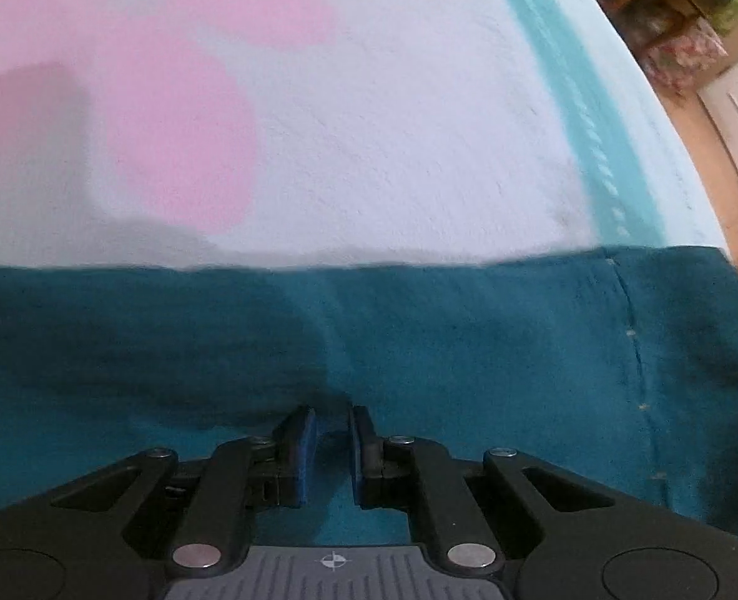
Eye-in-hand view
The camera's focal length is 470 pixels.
Seen from the camera, the blanket near (336, 145) lies at a depth of 8.0 in.
Seen from the camera, the teal pants near (399, 332) lies at a depth of 6.4 in.
Seen from the camera, the spot at (584, 118) lies at a depth of 12.7 in.
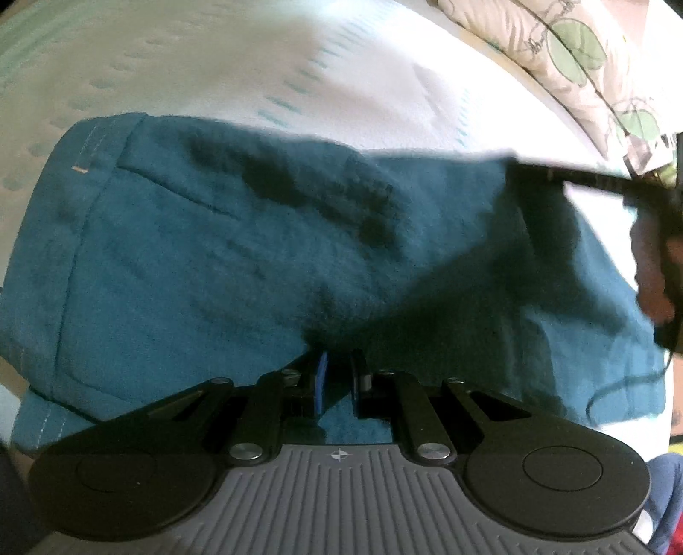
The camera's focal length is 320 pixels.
Seen from the camera, the white bed sheet near (256, 56) lies at a depth of 8.1 in.
Seen from the camera, the spot at (246, 33) lies at a depth of 8.3 in.
Seen from the camera, the spot at (266, 242) lies at a depth of 5.6 in.
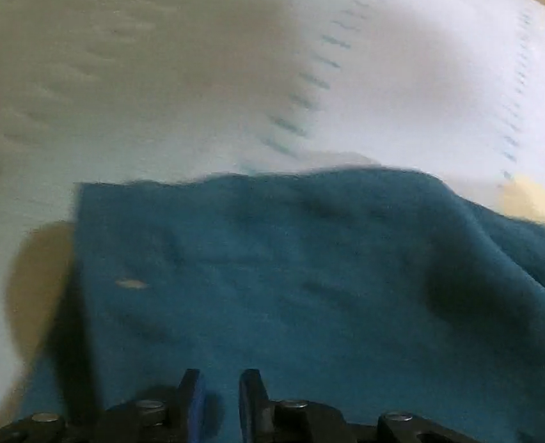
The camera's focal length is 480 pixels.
Seen from the camera, the spot at (289, 101) lies at a depth of 12.4 in.
Seen from the camera, the pale bed sheet near (100, 38) lies at a depth of 12.5 in.
Seen from the camera, the spot at (271, 153) lies at a depth of 11.4 in.
